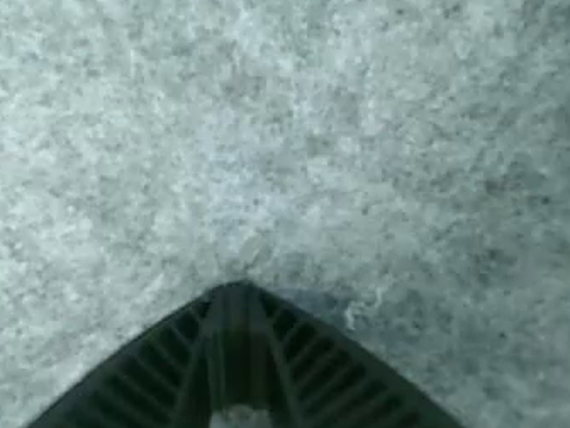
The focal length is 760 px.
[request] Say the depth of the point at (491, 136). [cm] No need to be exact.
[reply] 14 centimeters.
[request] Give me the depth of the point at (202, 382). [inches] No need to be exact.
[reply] 4 inches.
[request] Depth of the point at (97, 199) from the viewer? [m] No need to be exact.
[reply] 0.14 meters.
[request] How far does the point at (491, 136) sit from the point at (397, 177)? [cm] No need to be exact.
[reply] 2 centimeters.
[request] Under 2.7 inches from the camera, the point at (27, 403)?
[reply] No.
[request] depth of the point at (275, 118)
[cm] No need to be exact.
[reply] 13 centimeters.
